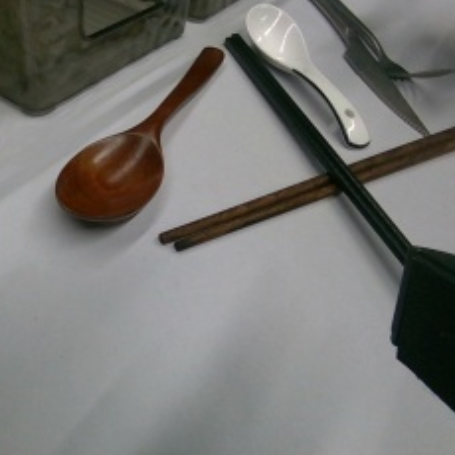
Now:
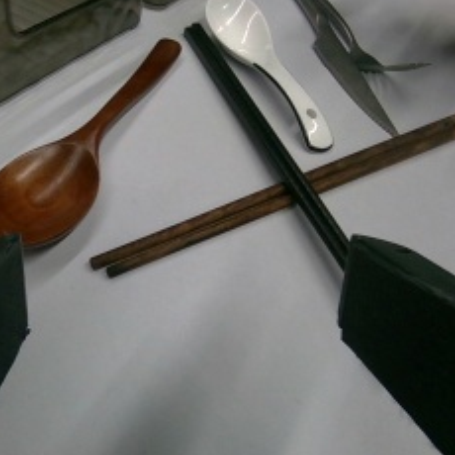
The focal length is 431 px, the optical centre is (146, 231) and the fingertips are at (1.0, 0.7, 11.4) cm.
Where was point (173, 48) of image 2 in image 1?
[217, 55]
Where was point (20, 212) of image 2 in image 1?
[94, 192]
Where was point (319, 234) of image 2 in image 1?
[369, 222]
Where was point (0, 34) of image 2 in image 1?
[72, 37]
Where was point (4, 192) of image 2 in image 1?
[79, 175]
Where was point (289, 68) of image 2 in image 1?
[326, 74]
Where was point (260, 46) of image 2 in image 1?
[297, 54]
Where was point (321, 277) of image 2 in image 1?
[369, 258]
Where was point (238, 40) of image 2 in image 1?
[276, 49]
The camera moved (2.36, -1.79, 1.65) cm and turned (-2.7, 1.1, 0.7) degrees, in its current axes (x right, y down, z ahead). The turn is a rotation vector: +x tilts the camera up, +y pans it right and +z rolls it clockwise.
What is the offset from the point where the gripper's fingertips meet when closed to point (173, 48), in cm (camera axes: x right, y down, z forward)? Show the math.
Same point in image 1: (217, 55)
Lens distortion: small
Without the rotation = (217, 55) rotated by (2.7, -1.1, -0.7) degrees = (208, 31)
Disparity in x = 208 − 173 = 35 px
Pixels from centre = 208 − 146 = 62 px
Depth = (focal length × move right − pixels from centre × move ahead) / disparity = (431 × 2.36 − 62 × 1.65) / 35 = (1017.16 − 102.3) / 35 = 914.86 / 35 = 26.1 cm
Right of the camera = (x − centre x) × depth / focal length = (173 − 146) × 26.1 / 431 = 1.6 cm
Down from the camera = (y − centre y) × depth / focal length = (48 − 231) × 26.1 / 431 = -11.1 cm
Offset = (right, down, depth) − fingertips = (1.6, -11.1, 26.1) − (1.0, 0.7, 11.4) = (0.6, -11.8, 14.7) cm
Between the fingers? no
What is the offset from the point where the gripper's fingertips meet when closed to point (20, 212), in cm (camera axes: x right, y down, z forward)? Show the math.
Same point in image 1: (94, 192)
Lens distortion: small
Without the rotation = (94, 192) rotated by (2.7, -1.1, -0.7) degrees = (85, 172)
Disparity in x = 85 − 20 = 65 px
Pixels from centre = 85 − 146 = -61 px
Depth = (focal length × move right − pixels from centre × move ahead) / disparity = (431 × 2.36 − (-61) × 1.65) / 65 = (1017.16 − (-100.65)) / 65 = 1117.81 / 65 = 17.2 cm
Right of the camera = (x − centre x) × depth / focal length = (20 − 146) × 17.2 / 431 = -5.0 cm
Down from the camera = (y − centre y) × depth / focal length = (212 − 231) × 17.2 / 431 = -0.8 cm
Offset = (right, down, depth) − fingertips = (-5.0, -0.8, 17.2) − (1.0, 0.7, 11.4) = (-6.0, -1.5, 5.8) cm
Between the fingers? no
